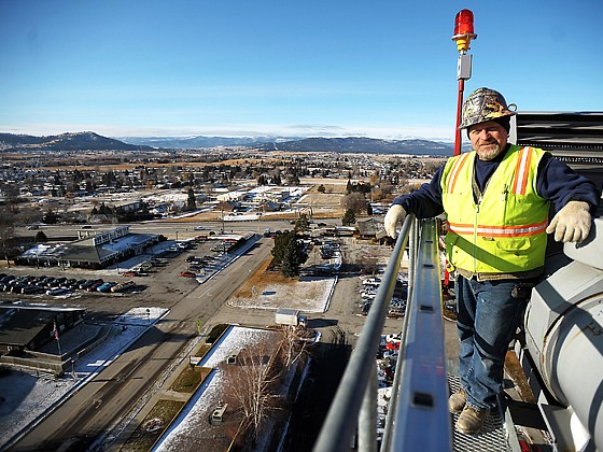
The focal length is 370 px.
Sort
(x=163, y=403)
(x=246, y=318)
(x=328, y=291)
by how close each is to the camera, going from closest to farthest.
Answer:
(x=163, y=403)
(x=246, y=318)
(x=328, y=291)

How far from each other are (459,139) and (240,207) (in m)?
43.9

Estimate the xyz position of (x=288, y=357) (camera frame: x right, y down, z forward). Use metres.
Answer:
(-0.52, 5.09, 14.36)

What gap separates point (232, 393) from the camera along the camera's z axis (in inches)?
485

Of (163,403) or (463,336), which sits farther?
(163,403)

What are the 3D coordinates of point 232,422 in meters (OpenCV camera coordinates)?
(-2.13, 6.02, 11.43)

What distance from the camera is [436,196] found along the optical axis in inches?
124

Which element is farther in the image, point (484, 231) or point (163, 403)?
point (163, 403)

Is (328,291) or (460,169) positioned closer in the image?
(460,169)

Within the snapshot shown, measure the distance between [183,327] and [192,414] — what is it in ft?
24.0

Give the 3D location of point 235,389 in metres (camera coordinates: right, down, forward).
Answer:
(-2.18, 5.37, 12.28)

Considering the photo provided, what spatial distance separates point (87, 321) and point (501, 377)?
839 inches

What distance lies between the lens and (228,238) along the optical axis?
35.3m

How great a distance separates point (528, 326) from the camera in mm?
2811

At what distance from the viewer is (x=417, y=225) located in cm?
319

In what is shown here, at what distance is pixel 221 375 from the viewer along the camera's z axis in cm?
1371

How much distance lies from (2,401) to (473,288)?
17.2 metres

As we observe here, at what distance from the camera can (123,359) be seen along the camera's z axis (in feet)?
52.4

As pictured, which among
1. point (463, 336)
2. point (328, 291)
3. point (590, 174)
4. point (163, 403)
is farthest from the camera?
point (328, 291)

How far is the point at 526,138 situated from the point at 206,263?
25159 mm

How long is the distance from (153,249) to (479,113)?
3354 centimetres

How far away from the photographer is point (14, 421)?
1257 cm

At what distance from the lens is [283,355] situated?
14.6m
